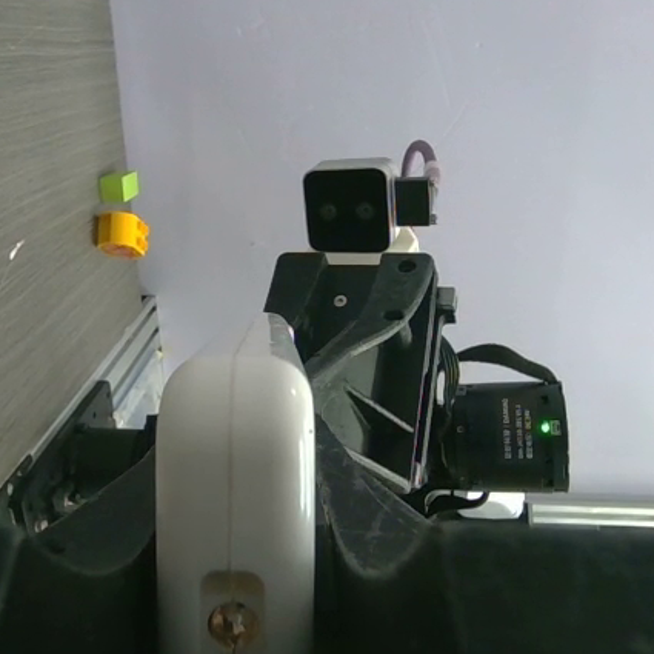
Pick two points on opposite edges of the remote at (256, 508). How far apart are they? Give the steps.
Actual size ≈ 1.7 cm
Endpoints: (156, 508), (314, 508)
Size in the image = 314 - 156 = 158 px
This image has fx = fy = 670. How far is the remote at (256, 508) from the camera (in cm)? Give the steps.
Distance from the camera = focal length × actual size / size in the image = 670 × 1.7 / 158 = 7.2 cm
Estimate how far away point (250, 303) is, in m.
0.829
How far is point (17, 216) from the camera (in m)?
0.497
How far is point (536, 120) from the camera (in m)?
0.715
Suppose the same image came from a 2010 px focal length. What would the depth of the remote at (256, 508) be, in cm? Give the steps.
Distance from the camera = focal length × actual size / size in the image = 2010 × 1.7 / 158 = 21.6 cm
